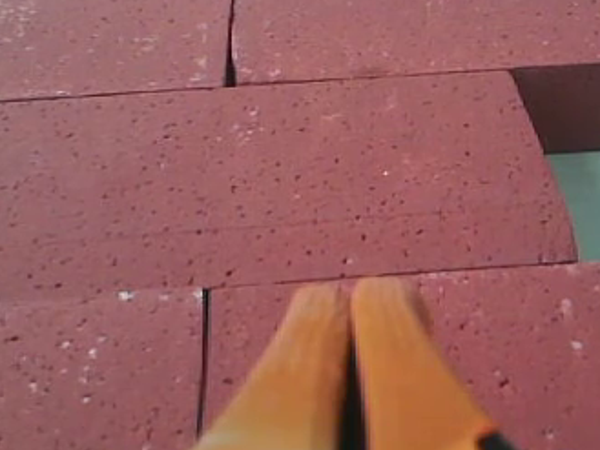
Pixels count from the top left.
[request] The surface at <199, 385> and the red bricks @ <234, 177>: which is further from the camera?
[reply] That's the red bricks @ <234, 177>.
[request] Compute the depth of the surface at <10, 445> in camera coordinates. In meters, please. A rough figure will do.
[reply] Close to 0.26 meters.
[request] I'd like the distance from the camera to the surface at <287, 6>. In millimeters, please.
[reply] 440 millimeters from the camera.
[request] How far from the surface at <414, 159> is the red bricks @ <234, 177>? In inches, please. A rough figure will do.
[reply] 3 inches
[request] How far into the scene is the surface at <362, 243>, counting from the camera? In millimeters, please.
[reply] Roughly 311 millimeters from the viewpoint.
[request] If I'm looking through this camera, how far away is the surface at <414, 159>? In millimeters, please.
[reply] Its depth is about 342 millimeters.
